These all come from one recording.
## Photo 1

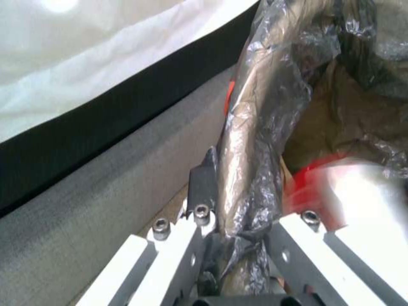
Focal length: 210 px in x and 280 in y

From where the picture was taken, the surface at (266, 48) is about 12.2 cm away.
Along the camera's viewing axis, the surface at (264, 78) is 11.9 cm out.
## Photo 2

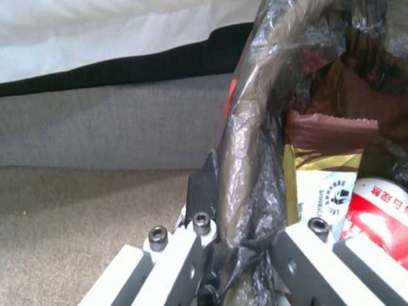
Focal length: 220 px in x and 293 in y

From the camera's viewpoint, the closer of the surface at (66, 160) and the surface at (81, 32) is the surface at (81, 32).
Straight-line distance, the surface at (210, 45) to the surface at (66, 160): 36.0 cm.
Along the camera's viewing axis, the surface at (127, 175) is 51.7 cm out.
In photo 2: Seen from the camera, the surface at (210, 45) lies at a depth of 38.6 cm.
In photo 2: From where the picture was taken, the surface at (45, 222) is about 43.1 cm away.
